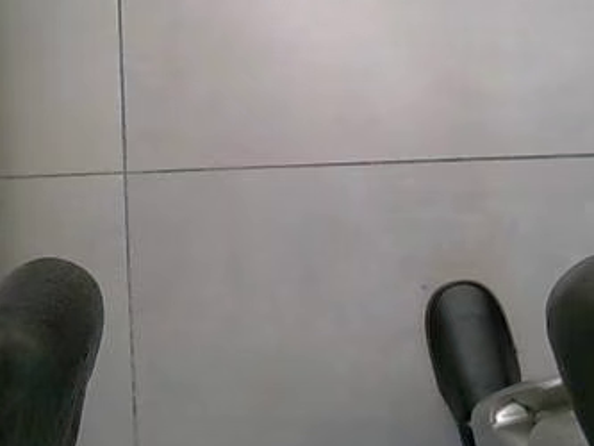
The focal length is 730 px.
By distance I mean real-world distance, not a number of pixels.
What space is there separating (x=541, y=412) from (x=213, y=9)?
491 millimetres

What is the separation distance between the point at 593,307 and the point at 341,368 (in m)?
0.58

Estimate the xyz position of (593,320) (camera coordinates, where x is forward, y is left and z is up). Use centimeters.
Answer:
(9.3, -3.8, -1.2)

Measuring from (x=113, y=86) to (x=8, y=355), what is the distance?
64.9 cm

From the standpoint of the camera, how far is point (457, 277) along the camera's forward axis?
647mm

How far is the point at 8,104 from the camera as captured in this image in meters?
0.70

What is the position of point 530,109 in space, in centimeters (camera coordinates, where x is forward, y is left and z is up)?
(64.2, -20.2, 9.8)

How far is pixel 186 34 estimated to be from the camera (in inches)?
26.78

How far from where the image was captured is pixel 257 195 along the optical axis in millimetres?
670

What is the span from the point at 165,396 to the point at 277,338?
123mm

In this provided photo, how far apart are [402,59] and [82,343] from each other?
1.965 ft

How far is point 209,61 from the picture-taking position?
67.7cm

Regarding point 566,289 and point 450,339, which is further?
point 450,339

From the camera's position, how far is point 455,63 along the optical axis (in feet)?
2.13

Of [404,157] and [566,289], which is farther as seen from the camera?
[404,157]

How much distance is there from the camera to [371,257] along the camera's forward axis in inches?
25.87

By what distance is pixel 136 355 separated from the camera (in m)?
0.68

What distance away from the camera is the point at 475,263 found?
2.117 feet

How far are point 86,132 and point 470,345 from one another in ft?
1.32

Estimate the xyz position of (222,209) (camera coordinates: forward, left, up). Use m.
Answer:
(0.674, 0.070, 0.012)

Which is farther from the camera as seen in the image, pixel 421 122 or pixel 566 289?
pixel 421 122
